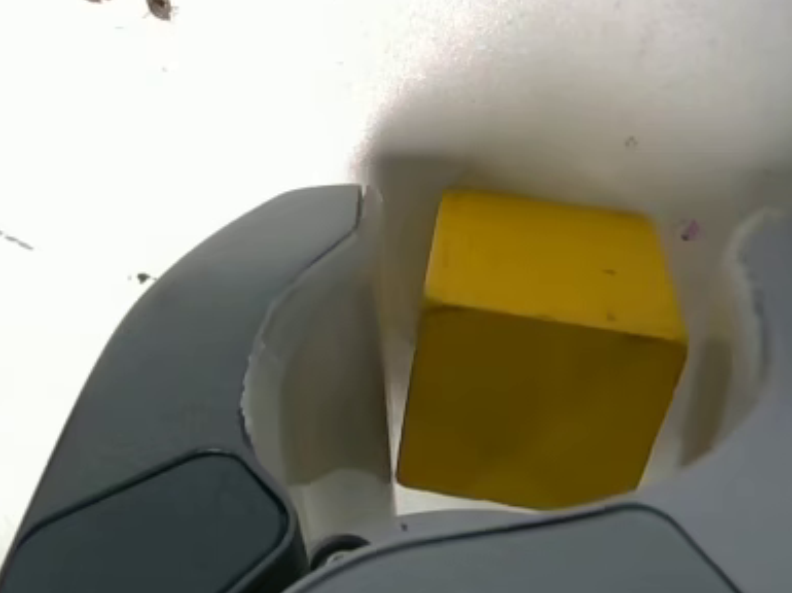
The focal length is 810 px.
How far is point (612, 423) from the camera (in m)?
0.12
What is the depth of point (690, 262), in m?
0.15
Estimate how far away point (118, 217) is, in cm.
16.9
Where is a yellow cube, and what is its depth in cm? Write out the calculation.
Location: (542, 371)
Opposite edges: (417, 336), (679, 375)
Apparent size = sqrt((679 - 417)**2 + (375 - 336)**2) = 265 px
Physical size ~ 3.8 cm
Distance from the camera = focal length * physical size / apparent size = 810 * 3.8 / 265 = 11.6 cm
